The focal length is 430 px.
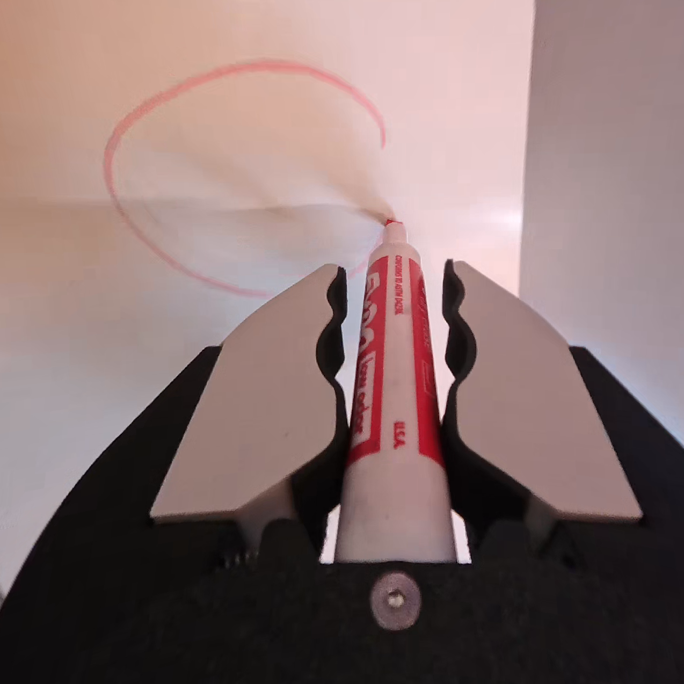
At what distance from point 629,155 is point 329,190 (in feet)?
0.381

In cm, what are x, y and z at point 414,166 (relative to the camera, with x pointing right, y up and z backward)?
(2.6, 6.3, -14.5)

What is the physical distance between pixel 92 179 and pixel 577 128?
0.167 meters

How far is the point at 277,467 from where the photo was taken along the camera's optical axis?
0.238 ft

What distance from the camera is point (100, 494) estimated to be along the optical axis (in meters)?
0.073

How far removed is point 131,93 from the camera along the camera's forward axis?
132 millimetres

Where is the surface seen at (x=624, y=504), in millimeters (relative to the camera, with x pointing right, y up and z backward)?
(42, -24, -62)

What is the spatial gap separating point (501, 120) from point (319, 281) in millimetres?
90

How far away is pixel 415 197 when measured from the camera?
15.0cm

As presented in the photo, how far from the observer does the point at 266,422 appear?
3.18 inches

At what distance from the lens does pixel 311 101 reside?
0.442ft

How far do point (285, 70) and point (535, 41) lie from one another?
0.084 metres

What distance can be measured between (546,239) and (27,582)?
17.1cm

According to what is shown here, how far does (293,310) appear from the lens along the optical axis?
107mm

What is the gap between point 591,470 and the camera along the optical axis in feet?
0.217

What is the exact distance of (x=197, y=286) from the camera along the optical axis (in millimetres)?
161

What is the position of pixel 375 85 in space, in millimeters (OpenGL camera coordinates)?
(11, 85, -133)
